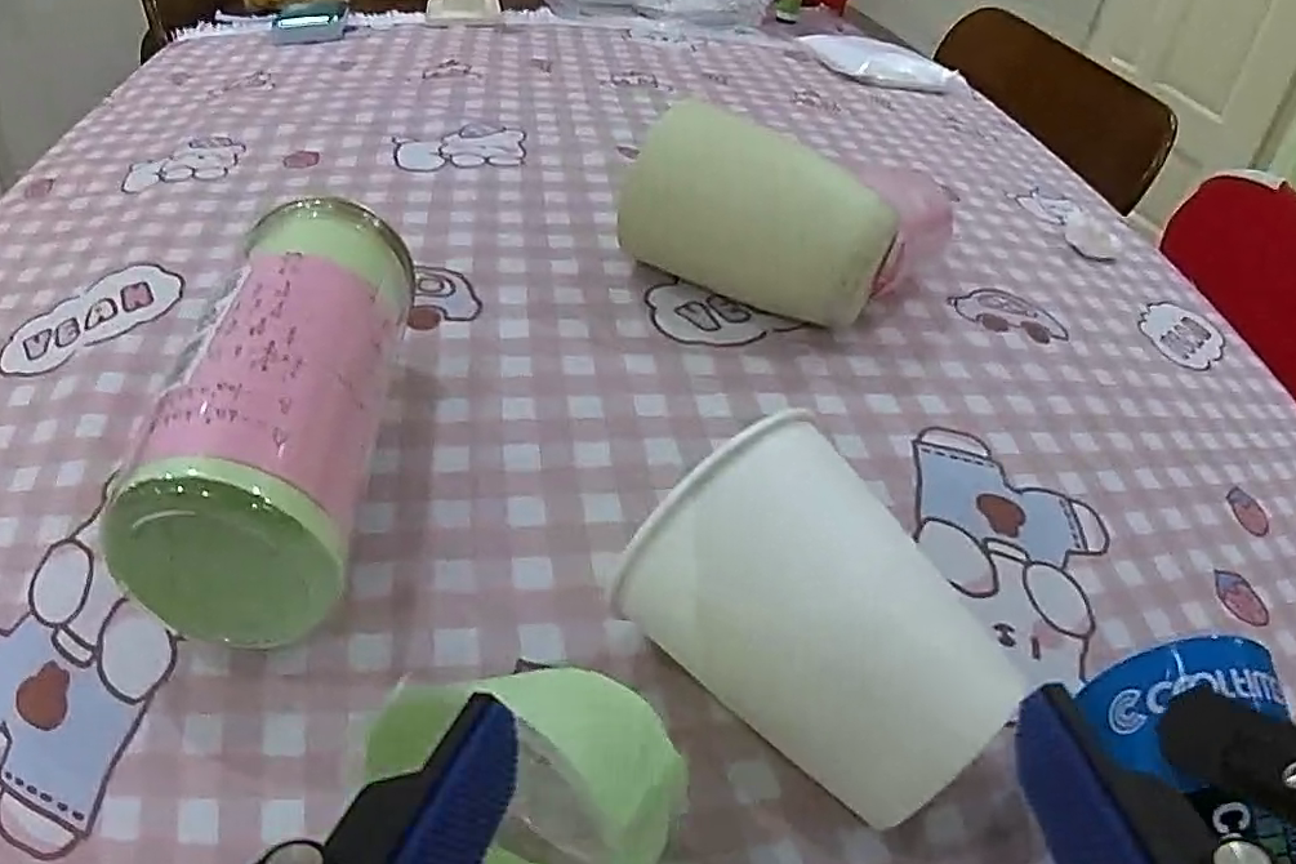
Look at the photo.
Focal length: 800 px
spatial distance the pale green roll @ (x=738, y=209) to the white paper cup @ (x=773, y=575) (inches): 7.2
width of the white paper cup @ (x=773, y=575) (inches): 2.3
the white paper cup @ (x=773, y=575) length (inches): 3.5
